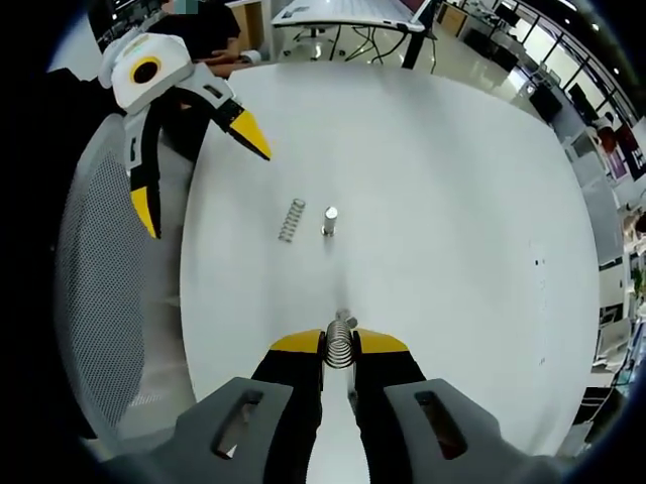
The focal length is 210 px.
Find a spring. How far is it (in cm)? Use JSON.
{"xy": [290, 222], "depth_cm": 25.4}
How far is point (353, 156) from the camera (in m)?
0.287
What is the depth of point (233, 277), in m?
0.231
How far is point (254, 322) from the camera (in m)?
0.219
